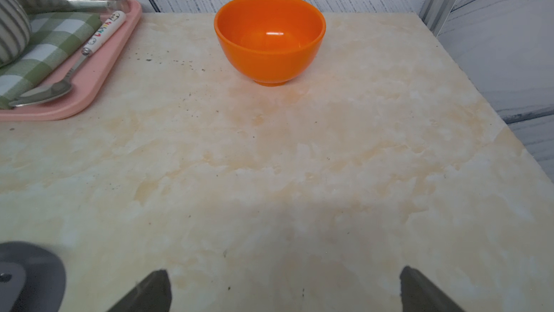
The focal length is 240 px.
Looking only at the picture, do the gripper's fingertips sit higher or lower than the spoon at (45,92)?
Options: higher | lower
lower
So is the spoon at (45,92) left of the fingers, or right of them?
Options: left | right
left
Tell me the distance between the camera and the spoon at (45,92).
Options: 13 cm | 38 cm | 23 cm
23 cm
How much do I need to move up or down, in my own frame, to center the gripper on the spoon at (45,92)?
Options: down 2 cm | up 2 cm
up 2 cm
